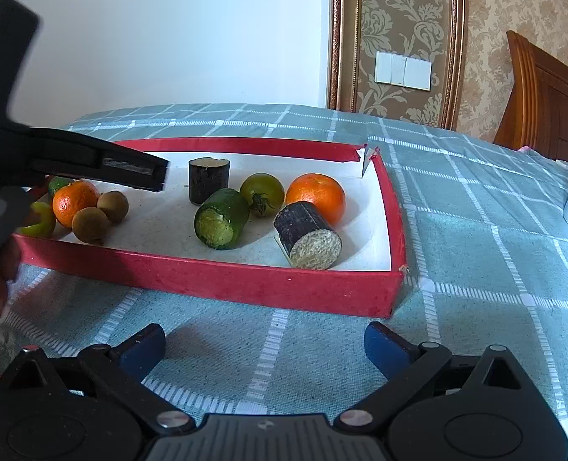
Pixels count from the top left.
What's the z-distance of the point at (x=286, y=240) from the camera? In centimetres, please. Just the number.
Answer: 18.6
What's the distance to the point at (x=368, y=194) from the camera position? In centimetres, please. Just the number.
Answer: 28.0
Okay, how far behind the point at (x=393, y=397) does the point at (x=304, y=223) sit? In centimetres, please. Just the number.
Answer: 12.1
